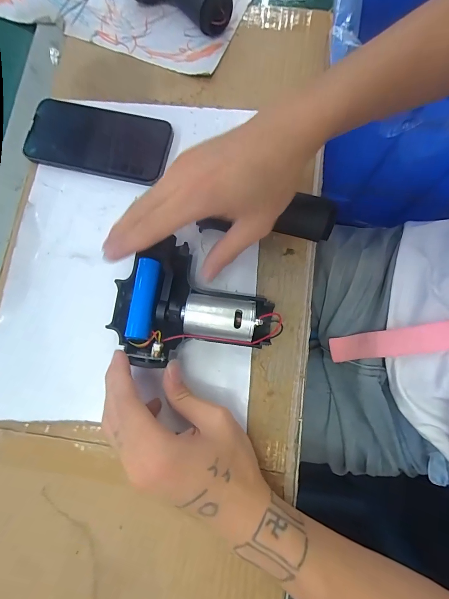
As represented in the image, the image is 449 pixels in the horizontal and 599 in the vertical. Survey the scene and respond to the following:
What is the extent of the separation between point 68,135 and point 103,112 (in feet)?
0.140

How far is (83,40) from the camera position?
341 millimetres

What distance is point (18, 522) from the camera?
0.831ft

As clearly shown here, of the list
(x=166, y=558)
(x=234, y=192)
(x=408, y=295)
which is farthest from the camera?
(x=408, y=295)

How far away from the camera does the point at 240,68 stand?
0.332 metres

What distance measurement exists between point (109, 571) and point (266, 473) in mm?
148

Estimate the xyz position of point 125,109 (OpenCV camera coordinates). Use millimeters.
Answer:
(-103, -198, 316)

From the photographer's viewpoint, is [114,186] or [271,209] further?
[114,186]

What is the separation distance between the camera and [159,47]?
338mm

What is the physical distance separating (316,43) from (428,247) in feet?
0.892

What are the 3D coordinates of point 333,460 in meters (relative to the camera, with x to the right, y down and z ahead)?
(0.150, 0.222, 0.416)

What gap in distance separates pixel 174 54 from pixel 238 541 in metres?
0.461

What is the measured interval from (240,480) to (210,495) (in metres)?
0.022

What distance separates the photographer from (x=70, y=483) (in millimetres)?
256

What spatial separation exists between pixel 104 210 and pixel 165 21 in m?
0.237

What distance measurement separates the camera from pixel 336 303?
16.49 inches

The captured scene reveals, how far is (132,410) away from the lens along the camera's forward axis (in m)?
0.201

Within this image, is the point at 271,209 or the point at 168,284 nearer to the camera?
the point at 271,209

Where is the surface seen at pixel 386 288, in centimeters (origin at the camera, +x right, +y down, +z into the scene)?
(20.7, -1.4, 38.6)

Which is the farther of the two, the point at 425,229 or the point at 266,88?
the point at 425,229

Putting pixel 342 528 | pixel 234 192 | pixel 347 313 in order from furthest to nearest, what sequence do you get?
1. pixel 342 528
2. pixel 347 313
3. pixel 234 192

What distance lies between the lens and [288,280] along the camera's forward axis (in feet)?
0.956

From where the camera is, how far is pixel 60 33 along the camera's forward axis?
0.343m
